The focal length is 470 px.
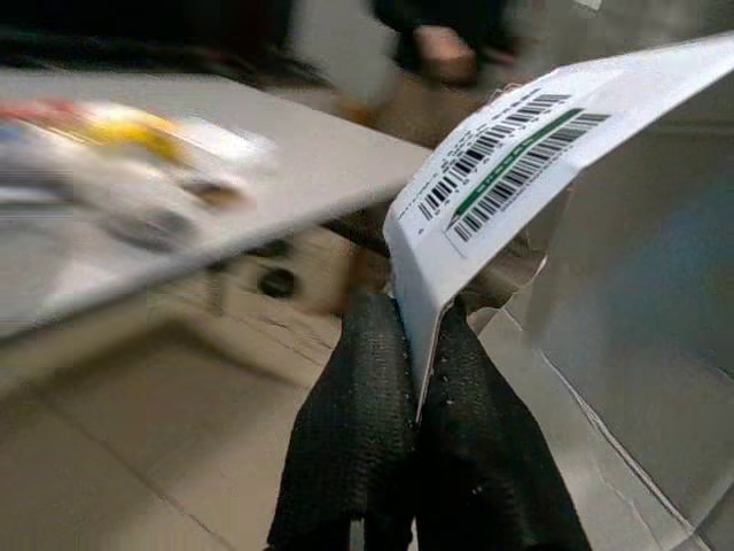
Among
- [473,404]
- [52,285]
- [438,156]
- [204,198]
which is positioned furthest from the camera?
[204,198]

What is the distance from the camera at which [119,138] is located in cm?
49.6

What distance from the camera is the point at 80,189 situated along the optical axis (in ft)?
1.419

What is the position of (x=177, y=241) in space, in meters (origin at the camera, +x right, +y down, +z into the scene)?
(-0.158, -0.021, 0.400)

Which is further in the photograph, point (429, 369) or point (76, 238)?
point (76, 238)

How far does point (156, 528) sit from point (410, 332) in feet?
3.250

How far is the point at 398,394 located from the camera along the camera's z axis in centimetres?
6.3

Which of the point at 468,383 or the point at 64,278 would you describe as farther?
the point at 64,278

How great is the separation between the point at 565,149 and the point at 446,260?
2.3 centimetres

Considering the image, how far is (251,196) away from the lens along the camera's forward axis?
564mm

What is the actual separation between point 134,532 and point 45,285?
2.302 ft

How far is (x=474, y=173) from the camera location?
8.2 centimetres

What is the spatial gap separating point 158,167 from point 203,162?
62 millimetres

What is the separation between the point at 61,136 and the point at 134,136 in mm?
66

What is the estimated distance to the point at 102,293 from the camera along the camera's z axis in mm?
357

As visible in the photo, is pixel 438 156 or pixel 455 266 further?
pixel 438 156

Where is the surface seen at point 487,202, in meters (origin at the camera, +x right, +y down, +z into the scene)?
(0.019, -0.010, 0.072)

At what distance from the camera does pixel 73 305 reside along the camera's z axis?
1.112 feet

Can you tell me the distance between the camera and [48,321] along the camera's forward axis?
0.320 m

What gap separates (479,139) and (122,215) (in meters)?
0.395

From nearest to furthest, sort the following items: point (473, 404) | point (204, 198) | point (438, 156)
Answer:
point (473, 404), point (438, 156), point (204, 198)

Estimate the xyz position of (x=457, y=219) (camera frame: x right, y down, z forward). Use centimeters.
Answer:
(1.5, -0.8, 7.6)

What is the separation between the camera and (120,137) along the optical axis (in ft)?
1.631
